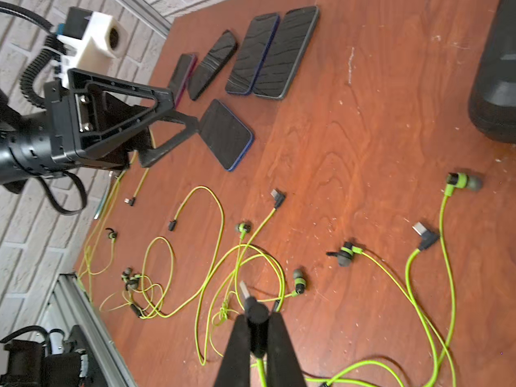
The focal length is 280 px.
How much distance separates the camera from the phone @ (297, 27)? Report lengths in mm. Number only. 437
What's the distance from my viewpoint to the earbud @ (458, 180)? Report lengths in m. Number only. 0.235
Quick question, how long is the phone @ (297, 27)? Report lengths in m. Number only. 0.149
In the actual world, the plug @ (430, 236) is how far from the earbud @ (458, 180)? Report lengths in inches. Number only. 2.0
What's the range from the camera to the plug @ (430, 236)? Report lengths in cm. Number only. 23.9
